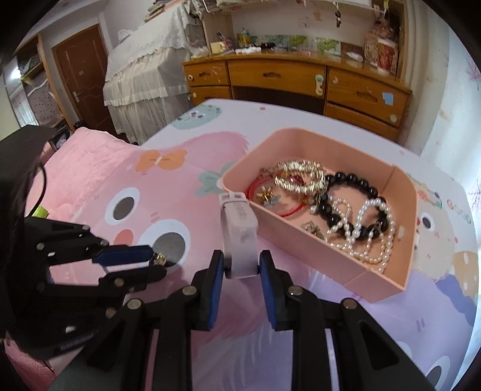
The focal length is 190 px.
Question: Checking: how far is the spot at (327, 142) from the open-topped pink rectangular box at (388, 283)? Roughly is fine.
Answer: approximately 163 millimeters

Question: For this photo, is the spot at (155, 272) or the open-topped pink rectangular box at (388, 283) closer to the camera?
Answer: the open-topped pink rectangular box at (388, 283)

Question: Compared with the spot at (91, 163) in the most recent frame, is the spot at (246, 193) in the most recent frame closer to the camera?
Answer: yes

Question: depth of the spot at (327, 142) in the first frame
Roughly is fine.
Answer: approximately 189 millimeters

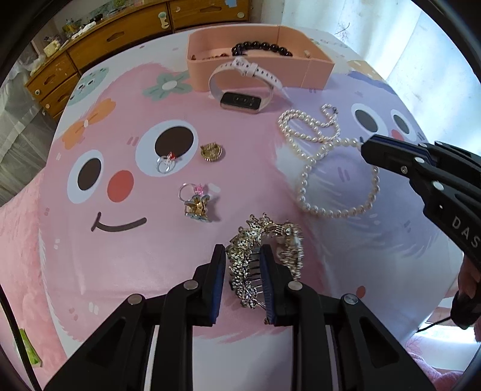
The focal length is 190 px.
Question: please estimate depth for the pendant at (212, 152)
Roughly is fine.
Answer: approximately 162 millimeters

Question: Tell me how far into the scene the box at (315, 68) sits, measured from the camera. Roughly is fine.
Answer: approximately 165 millimeters

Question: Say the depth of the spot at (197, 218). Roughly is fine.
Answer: approximately 141 millimeters

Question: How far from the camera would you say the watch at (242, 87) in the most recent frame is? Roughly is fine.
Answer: approximately 193 millimeters

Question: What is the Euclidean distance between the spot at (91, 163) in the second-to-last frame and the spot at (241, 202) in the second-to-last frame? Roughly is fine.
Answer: approximately 840 millimeters

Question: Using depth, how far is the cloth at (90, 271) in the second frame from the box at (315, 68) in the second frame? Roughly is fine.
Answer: approximately 335 millimeters

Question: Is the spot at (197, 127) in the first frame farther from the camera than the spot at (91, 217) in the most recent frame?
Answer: yes

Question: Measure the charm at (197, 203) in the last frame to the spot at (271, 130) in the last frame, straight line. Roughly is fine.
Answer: approximately 105 millimeters

